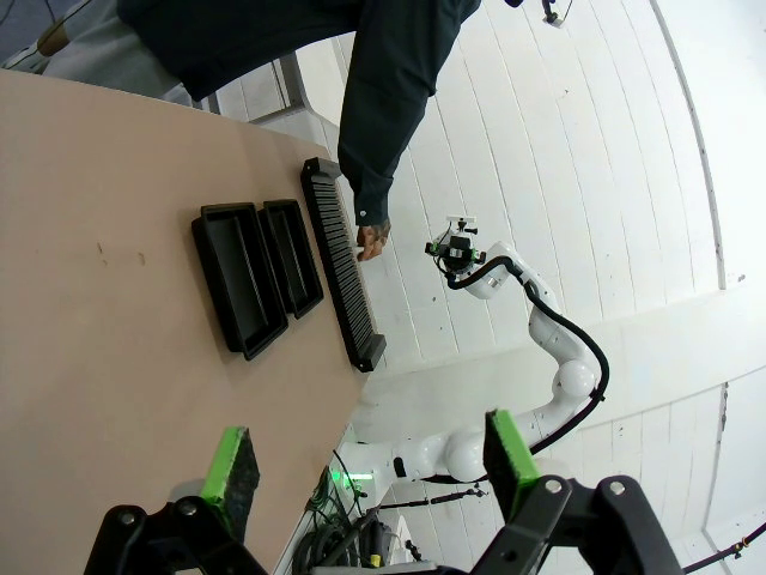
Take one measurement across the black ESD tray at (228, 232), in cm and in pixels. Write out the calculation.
True size ≈ 18.9 cm
Edges: (219, 205), (261, 350)
Size in pixels = √((261 - 219)² + (350 - 205)²) = 151 px
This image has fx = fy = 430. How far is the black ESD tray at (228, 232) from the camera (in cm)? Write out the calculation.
Distance = focal length × true size / size in pixels = 430 × 18.9 / 151 = 53.8 cm
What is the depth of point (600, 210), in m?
1.914
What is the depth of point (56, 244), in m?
0.277
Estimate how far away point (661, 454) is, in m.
2.082
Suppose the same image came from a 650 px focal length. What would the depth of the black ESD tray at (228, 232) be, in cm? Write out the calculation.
Distance = focal length × true size / size in pixels = 650 × 18.9 / 151 = 81.4 cm
